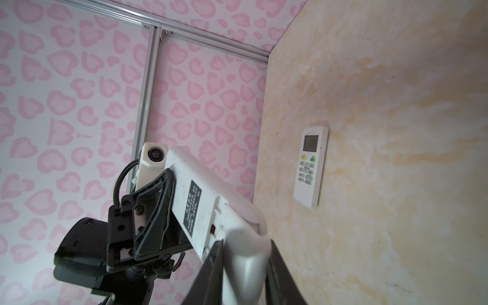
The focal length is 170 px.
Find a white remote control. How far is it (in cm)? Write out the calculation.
Position in the image: (314, 136)
Opposite edges: (304, 205), (316, 126)
Span in pixels = sqrt((316 - 304)^2 + (205 - 126)^2) = 80 px
Physical span ≈ 13.1 cm
Depth = focal length * physical span / span in pixels = 170 * 13.1 / 80 = 27.8 cm
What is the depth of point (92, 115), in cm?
54.6
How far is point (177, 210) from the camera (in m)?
0.15
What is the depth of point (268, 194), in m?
0.47
